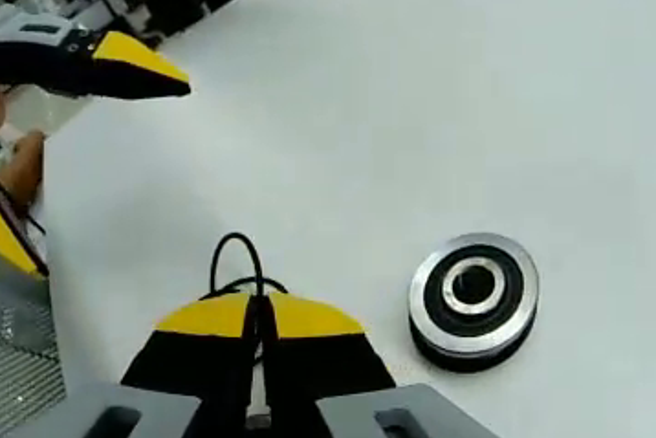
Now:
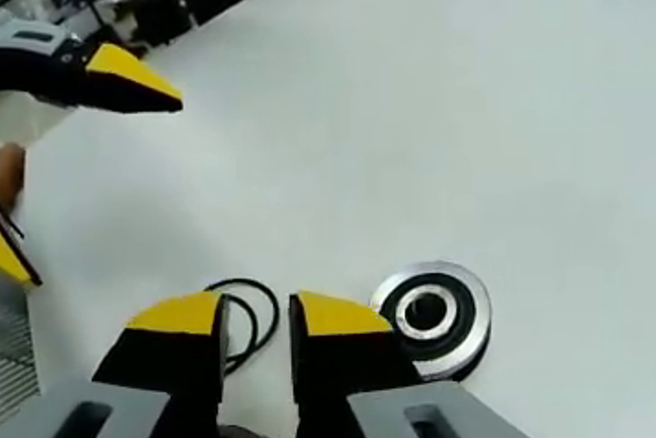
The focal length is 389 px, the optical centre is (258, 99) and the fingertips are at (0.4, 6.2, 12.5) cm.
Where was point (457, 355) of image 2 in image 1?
[505, 331]
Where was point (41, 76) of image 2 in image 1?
[49, 67]
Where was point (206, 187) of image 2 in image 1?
[224, 171]
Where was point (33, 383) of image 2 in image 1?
[58, 377]
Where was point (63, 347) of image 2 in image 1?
[84, 339]
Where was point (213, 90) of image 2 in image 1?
[227, 75]
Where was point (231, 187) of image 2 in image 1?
[250, 170]
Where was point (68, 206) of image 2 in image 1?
[86, 196]
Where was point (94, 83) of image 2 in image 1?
[102, 71]
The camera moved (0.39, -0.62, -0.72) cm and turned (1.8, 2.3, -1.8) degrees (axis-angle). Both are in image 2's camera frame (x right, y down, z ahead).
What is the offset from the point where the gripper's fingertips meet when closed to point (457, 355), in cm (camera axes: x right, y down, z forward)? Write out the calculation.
Match in image 1: (505, 331)
Lens distortion: too large to triangulate
Depth by eye ≈ 8.6 cm
Right of the camera ≈ 5.9 cm
Down from the camera ≈ 7.6 cm
From the fingertips = (right, down, depth) - fingertips = (5.9, 7.6, 8.6) - (0.4, 6.2, 12.5) = (5.5, 1.4, -3.9) cm
Would closing now pinch that exact spot? no
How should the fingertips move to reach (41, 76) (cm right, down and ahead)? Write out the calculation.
Match in image 1: (49, 67)
Lens distortion: too large to triangulate
Depth by eye ≈ 17.0 cm
Right of the camera ≈ -10.7 cm
Down from the camera ≈ -1.2 cm
From the fingertips = (right, down, depth) - fingertips = (-10.7, -1.2, 17.0) - (0.4, 6.2, 12.5) = (-11.1, -7.4, 4.5) cm
Would closing now pinch that exact spot? no
